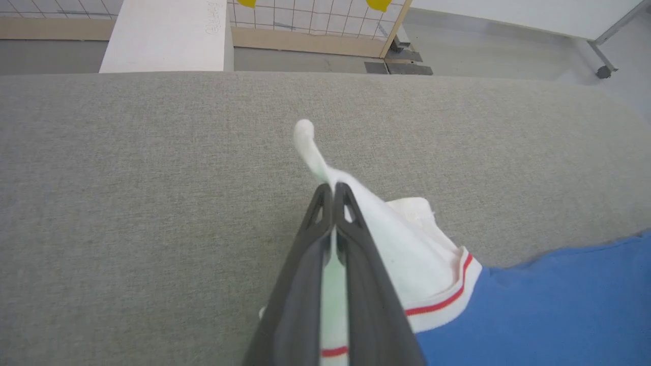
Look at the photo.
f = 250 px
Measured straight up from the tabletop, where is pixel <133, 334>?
0.000 metres
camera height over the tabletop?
0.169 metres
